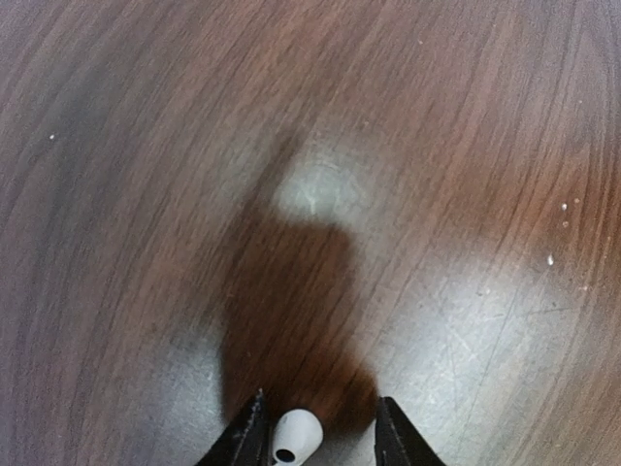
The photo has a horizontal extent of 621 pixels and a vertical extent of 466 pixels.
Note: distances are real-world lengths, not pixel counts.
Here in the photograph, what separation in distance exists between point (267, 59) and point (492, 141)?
80mm

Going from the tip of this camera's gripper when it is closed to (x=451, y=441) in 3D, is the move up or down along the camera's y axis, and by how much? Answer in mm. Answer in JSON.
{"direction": "down", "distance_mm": 20}

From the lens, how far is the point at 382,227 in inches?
3.78

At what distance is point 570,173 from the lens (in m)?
0.100

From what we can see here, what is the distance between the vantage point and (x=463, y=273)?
0.098m

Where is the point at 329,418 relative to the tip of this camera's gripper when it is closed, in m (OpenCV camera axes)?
(0.002, 0.004, 0.003)

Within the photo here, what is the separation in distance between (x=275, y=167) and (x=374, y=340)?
2.36 inches

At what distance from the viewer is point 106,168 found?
91 mm

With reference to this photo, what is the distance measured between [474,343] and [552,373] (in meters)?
0.045

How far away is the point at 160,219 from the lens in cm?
9.2

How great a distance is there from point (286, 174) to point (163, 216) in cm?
4.0

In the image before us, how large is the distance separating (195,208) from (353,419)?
8.4 cm

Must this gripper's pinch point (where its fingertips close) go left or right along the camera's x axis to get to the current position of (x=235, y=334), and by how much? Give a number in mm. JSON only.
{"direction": "left", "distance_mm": 26}

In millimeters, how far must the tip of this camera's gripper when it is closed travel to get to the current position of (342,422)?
9

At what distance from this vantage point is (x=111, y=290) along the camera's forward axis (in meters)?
0.092

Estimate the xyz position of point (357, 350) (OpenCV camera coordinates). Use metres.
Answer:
(0.012, 0.033, 0.096)

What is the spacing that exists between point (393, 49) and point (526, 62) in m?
0.058

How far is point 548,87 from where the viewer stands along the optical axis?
0.099 metres

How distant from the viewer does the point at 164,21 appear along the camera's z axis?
3.59 inches

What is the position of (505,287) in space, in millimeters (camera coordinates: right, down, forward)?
(63, 15, 98)

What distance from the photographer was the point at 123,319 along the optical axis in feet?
0.302

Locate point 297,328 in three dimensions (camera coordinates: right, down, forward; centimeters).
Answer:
(-0.6, 2.5, 9.5)
